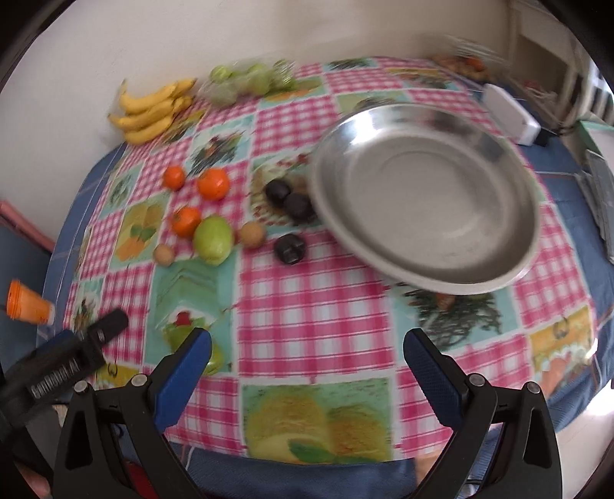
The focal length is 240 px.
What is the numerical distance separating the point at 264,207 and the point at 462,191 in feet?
0.683

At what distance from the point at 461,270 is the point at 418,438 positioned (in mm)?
136

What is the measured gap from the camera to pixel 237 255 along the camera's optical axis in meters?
0.220

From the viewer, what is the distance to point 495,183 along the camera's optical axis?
0.605ft

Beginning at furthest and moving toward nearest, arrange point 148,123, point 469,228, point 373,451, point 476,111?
point 148,123 → point 476,111 → point 469,228 → point 373,451

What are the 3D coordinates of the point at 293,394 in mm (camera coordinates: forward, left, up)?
(157, 9, -98)

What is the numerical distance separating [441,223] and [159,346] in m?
0.300

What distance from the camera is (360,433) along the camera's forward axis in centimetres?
13.2

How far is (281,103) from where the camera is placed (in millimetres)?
319

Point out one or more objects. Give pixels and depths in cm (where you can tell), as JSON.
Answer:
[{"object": "white box", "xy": [510, 115]}, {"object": "empty steel plate", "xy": [422, 215], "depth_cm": 19.5}, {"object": "guava", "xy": [213, 240], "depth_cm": 19.4}]

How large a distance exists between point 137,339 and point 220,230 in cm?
16.3

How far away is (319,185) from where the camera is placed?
192mm

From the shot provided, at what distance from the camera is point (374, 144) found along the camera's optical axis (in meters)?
0.239

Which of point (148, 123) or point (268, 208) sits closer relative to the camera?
point (268, 208)

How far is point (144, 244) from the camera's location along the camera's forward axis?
263 mm

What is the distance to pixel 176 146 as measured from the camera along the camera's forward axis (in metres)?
0.348

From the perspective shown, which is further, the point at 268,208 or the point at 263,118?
the point at 263,118

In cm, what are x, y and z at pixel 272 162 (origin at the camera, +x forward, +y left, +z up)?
(26.3, 4.0, 12.2)
